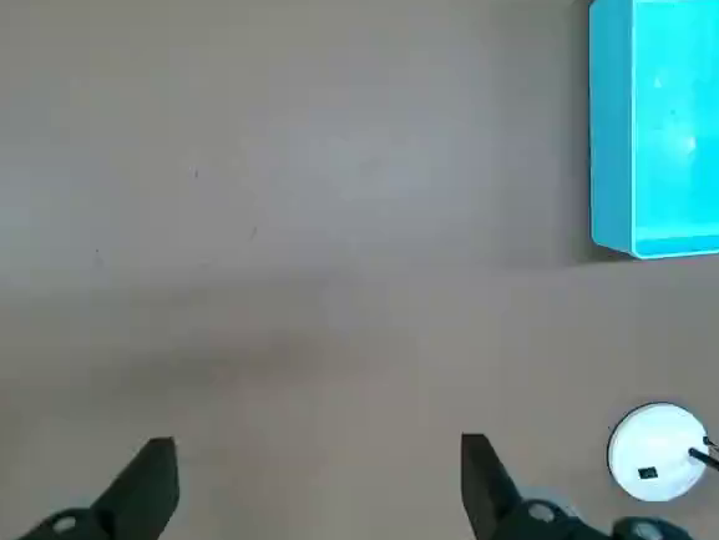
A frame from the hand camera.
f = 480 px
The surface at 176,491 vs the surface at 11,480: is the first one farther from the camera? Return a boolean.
False
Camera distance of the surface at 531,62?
59.6 centimetres, roughly.
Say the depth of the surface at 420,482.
The surface at 420,482 sits about 64.5 centimetres away.
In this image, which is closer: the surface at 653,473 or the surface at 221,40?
The surface at 221,40.
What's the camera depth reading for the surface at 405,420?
Looks like 63.4 centimetres.
